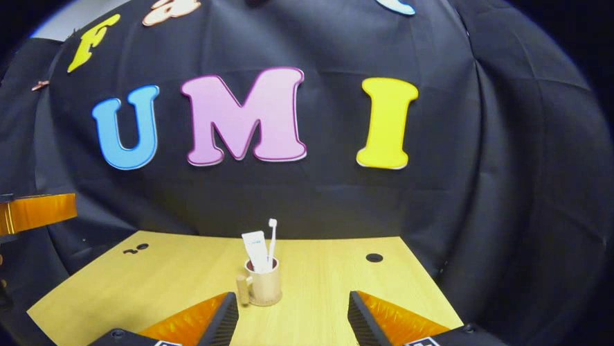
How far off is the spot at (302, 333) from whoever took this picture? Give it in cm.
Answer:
33.8 centimetres
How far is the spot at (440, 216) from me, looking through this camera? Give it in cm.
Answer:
69.8 centimetres
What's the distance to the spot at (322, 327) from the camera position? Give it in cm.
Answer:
35.6 centimetres
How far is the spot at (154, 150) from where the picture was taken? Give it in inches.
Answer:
23.7 inches
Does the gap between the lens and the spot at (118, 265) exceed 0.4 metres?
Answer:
yes
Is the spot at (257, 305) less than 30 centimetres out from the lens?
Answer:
no
